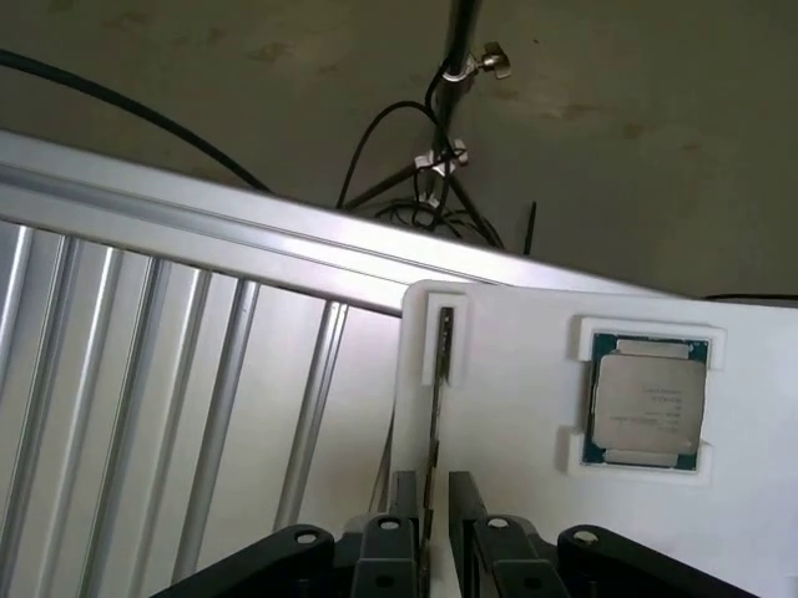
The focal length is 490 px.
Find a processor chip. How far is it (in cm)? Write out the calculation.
Pixel: (650, 380)
Edges: (640, 465), (650, 338)
Size in the image = sqrt((650 - 640)^2 + (465 - 338)^2) = 127 px
Actual size ≈ 5.1 cm
Distance = focal length * actual size / size in the image = 490 * 5.1 / 127 = 19.7 cm
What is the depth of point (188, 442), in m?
0.217
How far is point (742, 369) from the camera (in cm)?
20.2
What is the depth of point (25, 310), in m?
0.215
